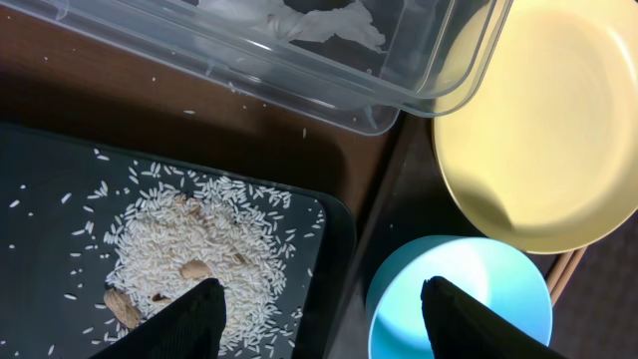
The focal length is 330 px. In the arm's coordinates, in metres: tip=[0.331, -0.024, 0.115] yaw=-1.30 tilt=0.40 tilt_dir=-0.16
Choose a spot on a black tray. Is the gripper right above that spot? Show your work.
Black tray: pixel (50, 163)
Where the gripper would land: (287, 214)
Offset right in the picture: about -0.138 m
Offset up in the picture: about 0.033 m
Picture right, in the arm's axes = (cos(yaw), sin(yaw)) = (cos(-1.30), sin(-1.30)) = (0.267, -0.964)
Picture up, in the arm's axes = (-sin(yaw), cos(yaw)) = (0.964, 0.267)
Move = offset right * picture right + offset up * picture up = -0.138 * (0.267, -0.964) + 0.033 * (0.964, 0.267) = (-0.005, 0.142) m
Goal = tip + move = (0.331, -0.024) + (-0.005, 0.142) = (0.326, 0.118) m
Distance to move = sqrt((-0.005)^2 + 0.142^2) = 0.142 m
Lined up (within 0.02 m)? 0.142 >= 0.02, so no
